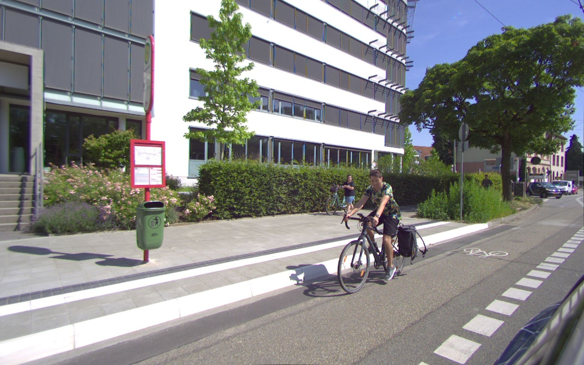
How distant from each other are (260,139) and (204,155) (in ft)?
23.8

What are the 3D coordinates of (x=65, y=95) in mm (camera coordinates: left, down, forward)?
(9476, -3406, 12842)

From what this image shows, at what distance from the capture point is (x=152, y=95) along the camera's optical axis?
15.5 feet

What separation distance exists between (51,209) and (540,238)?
40.9 feet

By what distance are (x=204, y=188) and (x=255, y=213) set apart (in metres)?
1.87

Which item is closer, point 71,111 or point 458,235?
point 458,235

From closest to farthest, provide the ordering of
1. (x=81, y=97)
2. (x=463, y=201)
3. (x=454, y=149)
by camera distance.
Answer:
(x=463, y=201) < (x=81, y=97) < (x=454, y=149)

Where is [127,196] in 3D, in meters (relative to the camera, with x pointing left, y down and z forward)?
(4.34, 0.46, 8.19)

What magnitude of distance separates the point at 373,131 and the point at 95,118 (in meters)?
21.9

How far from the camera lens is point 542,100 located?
14.7 meters

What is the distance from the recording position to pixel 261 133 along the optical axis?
1986cm

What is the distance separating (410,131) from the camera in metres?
37.0

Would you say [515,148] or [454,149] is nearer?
[515,148]

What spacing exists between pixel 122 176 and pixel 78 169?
4.97 ft

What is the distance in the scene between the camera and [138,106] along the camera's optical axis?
48.2ft

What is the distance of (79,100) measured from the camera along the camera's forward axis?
517 inches

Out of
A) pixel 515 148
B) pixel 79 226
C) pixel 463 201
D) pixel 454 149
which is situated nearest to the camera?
pixel 79 226

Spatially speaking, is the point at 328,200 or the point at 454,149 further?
the point at 454,149

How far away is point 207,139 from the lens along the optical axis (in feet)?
37.0

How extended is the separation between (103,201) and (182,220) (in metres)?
2.03

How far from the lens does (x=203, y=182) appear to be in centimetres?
952

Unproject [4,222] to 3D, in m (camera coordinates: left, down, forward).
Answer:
(6.82, 1.00, 7.25)

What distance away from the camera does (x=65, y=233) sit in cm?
681
